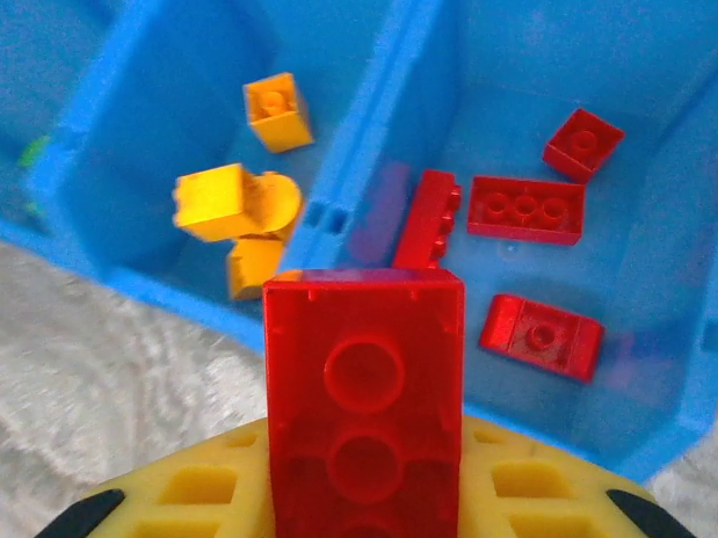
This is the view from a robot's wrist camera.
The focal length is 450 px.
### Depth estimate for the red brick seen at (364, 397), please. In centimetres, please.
Depth: 6.6 centimetres.

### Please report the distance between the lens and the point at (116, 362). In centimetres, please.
It's roughly 32.0 centimetres from the lens.

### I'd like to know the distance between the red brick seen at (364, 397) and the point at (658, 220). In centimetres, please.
~22.6 centimetres

